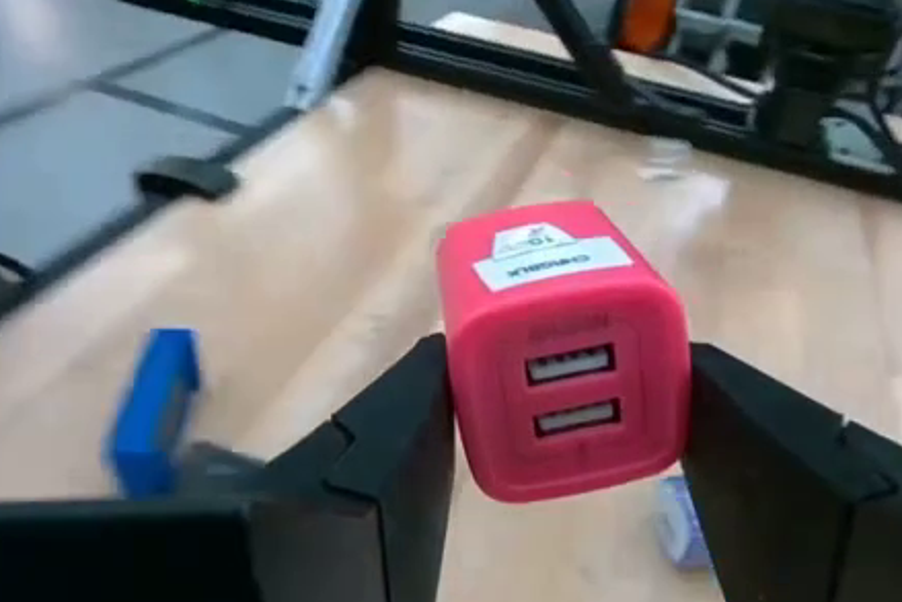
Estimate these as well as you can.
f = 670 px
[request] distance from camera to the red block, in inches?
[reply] The red block sits about 3.8 in away.
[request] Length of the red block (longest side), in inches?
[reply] About 2.0 in, I think.
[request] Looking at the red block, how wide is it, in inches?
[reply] Something like 1.4 in.
